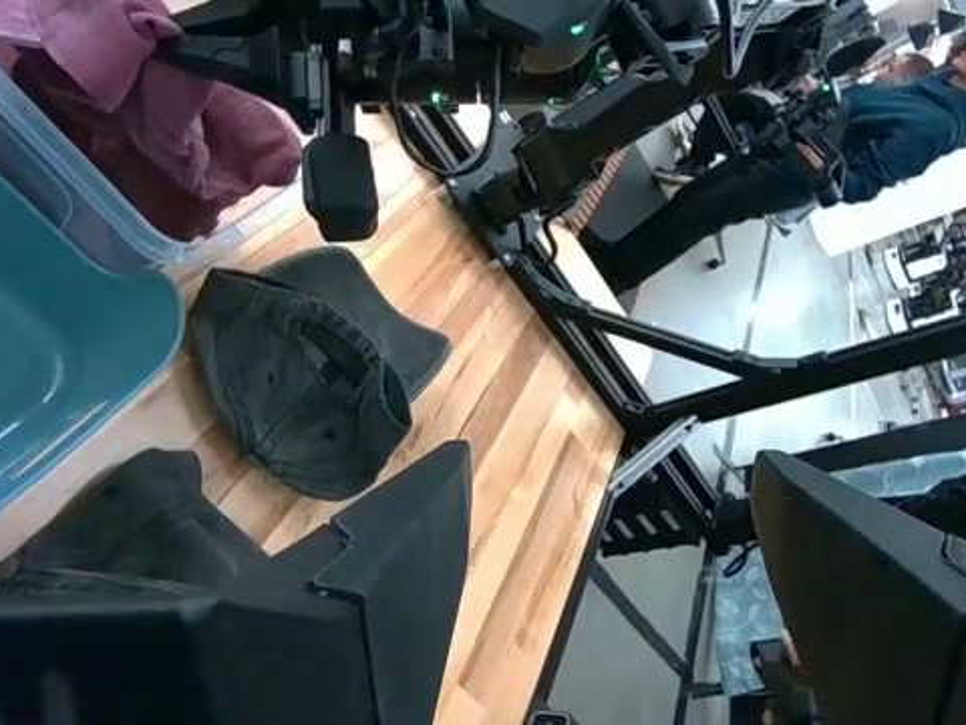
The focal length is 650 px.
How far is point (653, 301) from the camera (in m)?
2.856
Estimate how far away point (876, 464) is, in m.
2.892
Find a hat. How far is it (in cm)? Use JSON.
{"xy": [318, 363], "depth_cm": 56.2}
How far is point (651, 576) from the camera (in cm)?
264.2
